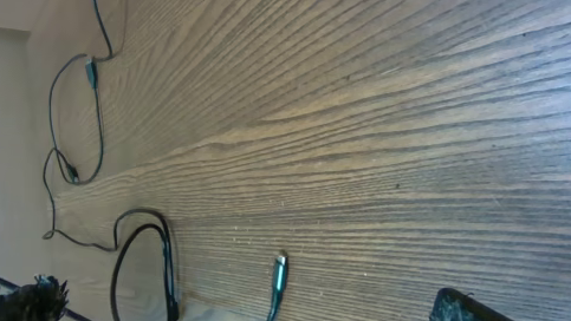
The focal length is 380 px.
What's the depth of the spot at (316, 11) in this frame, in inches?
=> 10.1in.
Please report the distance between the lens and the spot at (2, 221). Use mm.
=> 762mm.
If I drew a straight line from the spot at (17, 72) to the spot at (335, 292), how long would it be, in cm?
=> 92.1cm.
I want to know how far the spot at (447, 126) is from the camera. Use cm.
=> 20.6cm.
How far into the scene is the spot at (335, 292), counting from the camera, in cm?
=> 26.5cm.
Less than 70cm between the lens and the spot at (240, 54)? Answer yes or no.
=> Yes.
